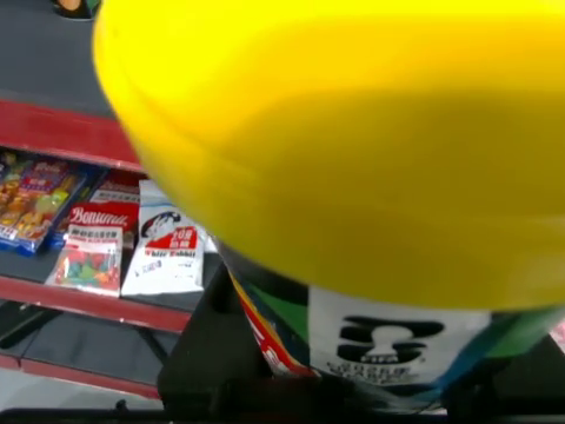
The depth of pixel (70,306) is 70.9 cm.
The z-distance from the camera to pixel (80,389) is 107.2 cm.
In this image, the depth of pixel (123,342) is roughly 104.1 cm.
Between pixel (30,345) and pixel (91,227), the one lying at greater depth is pixel (30,345).
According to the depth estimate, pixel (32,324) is 104.6 cm from the camera.
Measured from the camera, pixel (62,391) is 107.2 cm away.
